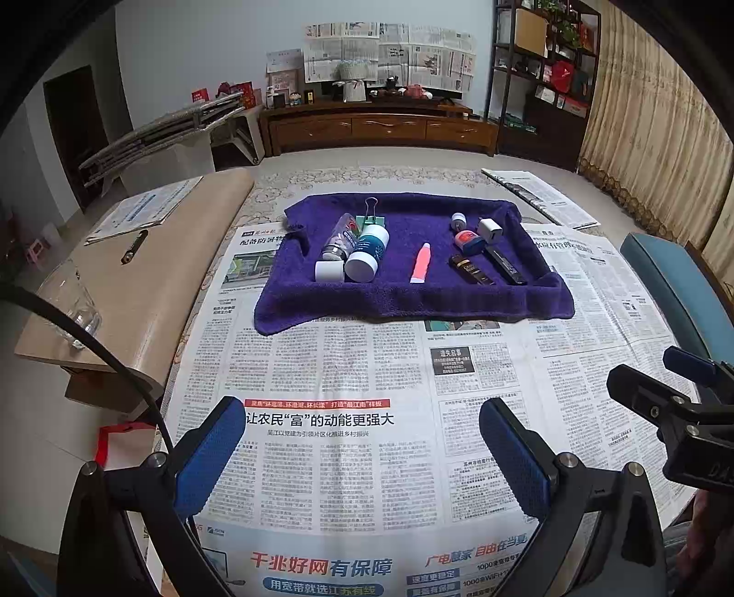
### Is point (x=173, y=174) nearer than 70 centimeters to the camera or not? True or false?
False.

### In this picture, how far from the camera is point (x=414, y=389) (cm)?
Roughly 24.4 centimeters.

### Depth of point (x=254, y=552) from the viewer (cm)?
Roughly 15.2 centimeters.

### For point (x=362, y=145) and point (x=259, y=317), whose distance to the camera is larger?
Point (x=362, y=145).

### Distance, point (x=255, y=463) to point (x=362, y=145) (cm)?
Roughly 213.7 centimeters.

